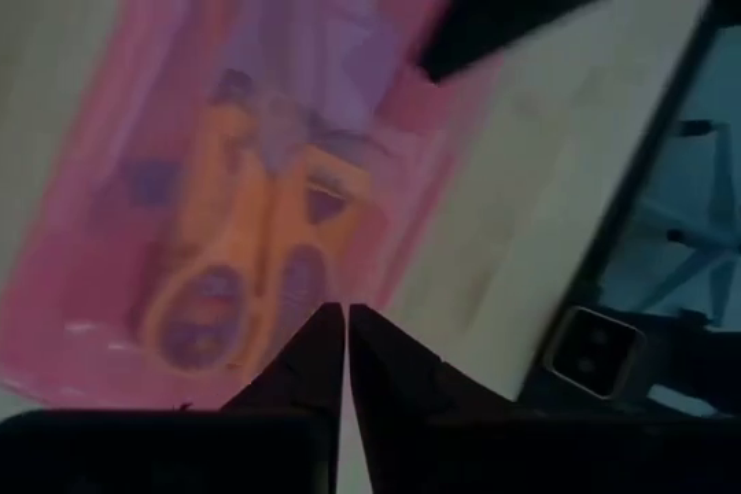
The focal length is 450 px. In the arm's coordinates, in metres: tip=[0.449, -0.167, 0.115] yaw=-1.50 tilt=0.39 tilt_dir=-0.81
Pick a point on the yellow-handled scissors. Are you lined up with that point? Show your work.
Yellow-handled scissors: at (239, 247)
Going straight down, the gripper lands at: (261, 267)
Gap right in the image ≈ -0.010 m
Gap up in the image ≈ 0.011 m
Image right, in the arm's axes = (cos(yaw), sin(yaw)) = (cos(-1.50), sin(-1.50)) = (0.071, -0.997)
Image up, in the arm's axes = (-sin(yaw), cos(yaw)) = (0.997, 0.071)
Move = gap right · image right + gap up · image up = -0.010 · (0.071, -0.997) + 0.011 · (0.997, 0.071) = (0.010, 0.011) m
Goal = tip + move = (0.449, -0.167) + (0.010, 0.011) = (0.459, -0.156) m
Distance to move = √(0.010² + 0.011²) = 0.015 m
Lined up (within 0.02 m)? 0.015 < 0.02, so yes
